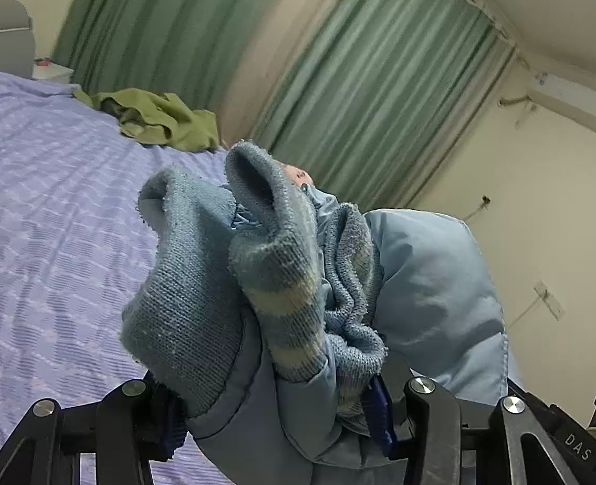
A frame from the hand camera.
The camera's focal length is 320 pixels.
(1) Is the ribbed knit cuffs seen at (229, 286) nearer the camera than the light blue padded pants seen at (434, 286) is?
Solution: yes
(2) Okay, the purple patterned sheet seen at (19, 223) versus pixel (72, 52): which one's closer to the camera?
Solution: the purple patterned sheet seen at (19, 223)
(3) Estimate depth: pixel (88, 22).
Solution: ~1.53 meters
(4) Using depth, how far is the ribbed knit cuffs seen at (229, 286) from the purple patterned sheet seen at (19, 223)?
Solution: ~0.75 meters
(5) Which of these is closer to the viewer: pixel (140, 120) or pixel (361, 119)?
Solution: pixel (140, 120)
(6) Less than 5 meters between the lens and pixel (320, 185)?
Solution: yes
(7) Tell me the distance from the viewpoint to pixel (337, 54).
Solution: ~2.05 meters
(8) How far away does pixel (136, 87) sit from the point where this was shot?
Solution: ~1.95 meters
